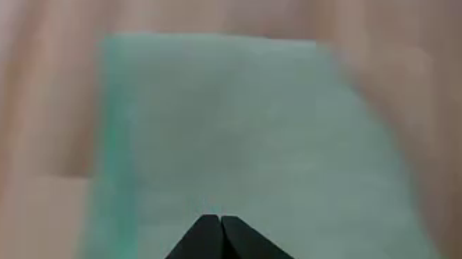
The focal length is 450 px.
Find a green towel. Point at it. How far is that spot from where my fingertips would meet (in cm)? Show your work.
Where the fingertips would meet: pixel (227, 238), depth ~ 11.0 cm
Green towel: pixel (245, 135), depth ~ 21.2 cm
Ahead = object depth - fingertip depth = 21.2 - 11.0 = 10.2 cm
Right of the fingertips ~ 1.8 cm
Down from the fingertips ~ -3.0 cm
Distance = sqrt(ahead**2 + right**2 + down**2) = sqrt(10.2**2 + 1.8**2 + (-3.0)**2) = 10.8 cm
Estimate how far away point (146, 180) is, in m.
0.207
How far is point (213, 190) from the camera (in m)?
0.205
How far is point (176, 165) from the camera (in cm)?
21.0
